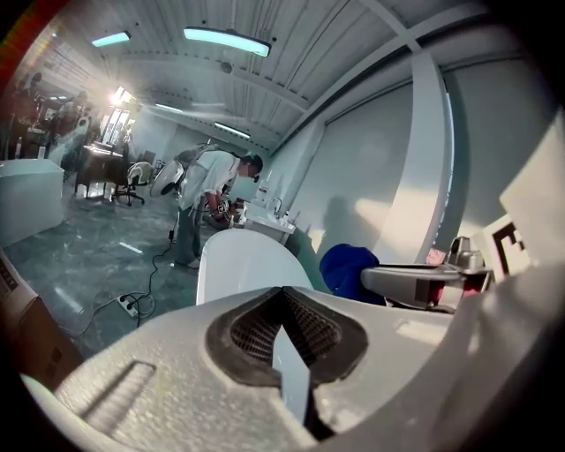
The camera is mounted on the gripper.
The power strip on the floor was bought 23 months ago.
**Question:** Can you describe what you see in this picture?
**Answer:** A wide, fisheye view past a gripper's dark ribbed fingers shows a person in a cap leaning over by a counter, with a blue item on the right and an office chair and desk in the background.

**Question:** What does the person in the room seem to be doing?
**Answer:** Bending over to work at a counter

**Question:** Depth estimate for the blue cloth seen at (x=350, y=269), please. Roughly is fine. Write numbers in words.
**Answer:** fifteen centimetres

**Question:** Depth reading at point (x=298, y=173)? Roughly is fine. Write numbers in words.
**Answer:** one hundred ninety-nine centimetres

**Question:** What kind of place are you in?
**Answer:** It is a large indoor room with a shiny grey floor and ceiling lights.

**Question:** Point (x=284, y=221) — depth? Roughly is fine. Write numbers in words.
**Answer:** one hundred forty-four centimetres

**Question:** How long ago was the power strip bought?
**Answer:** 23 months ago

